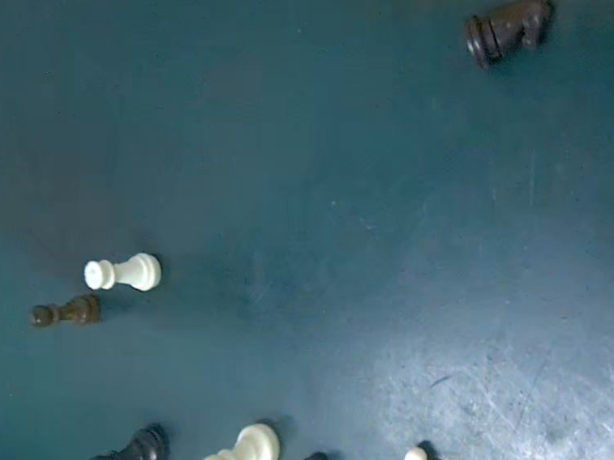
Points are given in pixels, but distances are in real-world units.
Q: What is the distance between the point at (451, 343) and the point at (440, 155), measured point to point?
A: About 7.2 cm
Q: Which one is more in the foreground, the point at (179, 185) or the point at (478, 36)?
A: The point at (478, 36)
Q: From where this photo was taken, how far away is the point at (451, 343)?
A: About 21.5 cm
